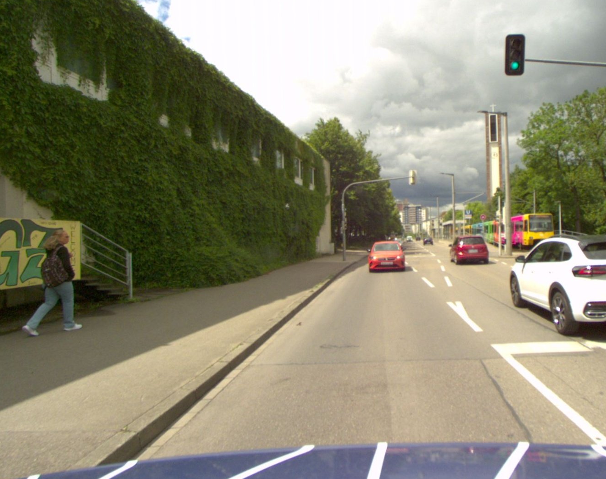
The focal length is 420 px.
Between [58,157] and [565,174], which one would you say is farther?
[565,174]

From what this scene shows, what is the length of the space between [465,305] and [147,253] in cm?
909

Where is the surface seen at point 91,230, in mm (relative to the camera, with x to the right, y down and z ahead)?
(-5045, -244, 11649)

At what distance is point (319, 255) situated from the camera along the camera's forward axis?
32855 millimetres

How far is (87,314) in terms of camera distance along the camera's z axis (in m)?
9.91

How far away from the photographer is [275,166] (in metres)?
24.0

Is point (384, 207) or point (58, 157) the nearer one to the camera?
point (58, 157)

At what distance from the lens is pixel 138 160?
43.1 ft

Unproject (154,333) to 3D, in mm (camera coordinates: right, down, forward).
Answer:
(-2482, 1656, 8078)

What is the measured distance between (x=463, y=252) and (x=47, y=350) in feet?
56.5

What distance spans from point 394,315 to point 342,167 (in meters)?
37.1

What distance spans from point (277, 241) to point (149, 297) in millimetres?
11818

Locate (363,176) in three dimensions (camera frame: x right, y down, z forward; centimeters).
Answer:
(686, -678, 4427)

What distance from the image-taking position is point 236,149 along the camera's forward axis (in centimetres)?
1982

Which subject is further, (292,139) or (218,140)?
(292,139)

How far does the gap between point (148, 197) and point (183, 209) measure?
1982mm

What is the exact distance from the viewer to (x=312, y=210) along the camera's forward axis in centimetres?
3038

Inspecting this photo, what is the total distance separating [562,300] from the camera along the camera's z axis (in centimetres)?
559

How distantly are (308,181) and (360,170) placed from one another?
935 cm

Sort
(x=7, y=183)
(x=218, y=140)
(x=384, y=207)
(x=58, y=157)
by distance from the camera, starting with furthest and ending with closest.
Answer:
(x=384, y=207)
(x=218, y=140)
(x=58, y=157)
(x=7, y=183)

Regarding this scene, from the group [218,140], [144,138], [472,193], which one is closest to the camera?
[144,138]

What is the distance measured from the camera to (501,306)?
905 cm

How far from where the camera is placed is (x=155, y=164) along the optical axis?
13.8 meters
